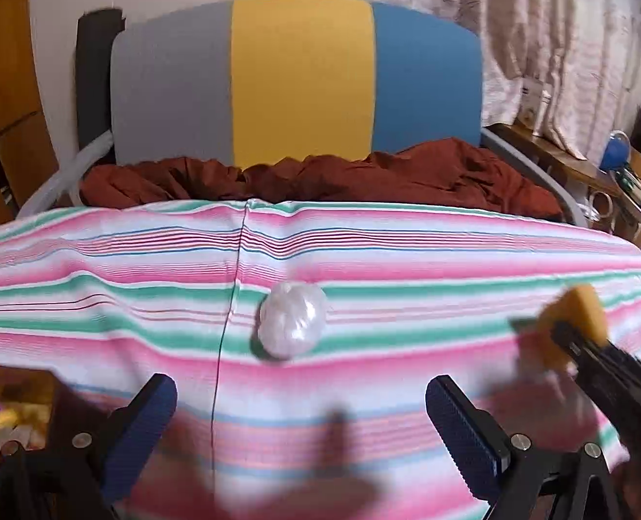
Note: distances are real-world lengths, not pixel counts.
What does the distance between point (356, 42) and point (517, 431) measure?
2.830 feet

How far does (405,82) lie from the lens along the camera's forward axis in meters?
0.711

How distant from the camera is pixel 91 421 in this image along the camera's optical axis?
11.8cm

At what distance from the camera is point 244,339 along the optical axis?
0.618ft

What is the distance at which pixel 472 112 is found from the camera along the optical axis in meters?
0.778

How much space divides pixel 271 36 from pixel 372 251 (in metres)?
0.701

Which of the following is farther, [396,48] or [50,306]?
[396,48]

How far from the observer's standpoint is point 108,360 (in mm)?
158

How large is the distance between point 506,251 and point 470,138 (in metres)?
0.702

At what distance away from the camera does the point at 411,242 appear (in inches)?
11.27

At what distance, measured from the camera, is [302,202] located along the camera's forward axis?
33.2cm

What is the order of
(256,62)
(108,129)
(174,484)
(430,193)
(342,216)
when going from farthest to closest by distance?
(108,129) → (256,62) → (430,193) → (342,216) → (174,484)

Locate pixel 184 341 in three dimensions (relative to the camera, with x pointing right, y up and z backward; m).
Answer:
(-0.091, -0.053, -0.180)

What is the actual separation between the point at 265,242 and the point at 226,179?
0.499ft

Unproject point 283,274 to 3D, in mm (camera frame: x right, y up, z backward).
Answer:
(-31, -12, -246)

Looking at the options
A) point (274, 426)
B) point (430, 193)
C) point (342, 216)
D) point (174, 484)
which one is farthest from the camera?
point (430, 193)

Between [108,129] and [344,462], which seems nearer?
[344,462]

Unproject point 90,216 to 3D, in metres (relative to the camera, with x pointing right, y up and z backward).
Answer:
(-0.276, 0.061, -0.283)

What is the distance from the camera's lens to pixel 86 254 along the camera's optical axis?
0.236 meters

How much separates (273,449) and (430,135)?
2.918 ft

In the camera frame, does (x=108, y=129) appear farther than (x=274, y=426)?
Yes

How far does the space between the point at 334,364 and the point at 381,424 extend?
4.9 centimetres

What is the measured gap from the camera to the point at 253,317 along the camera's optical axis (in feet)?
0.668
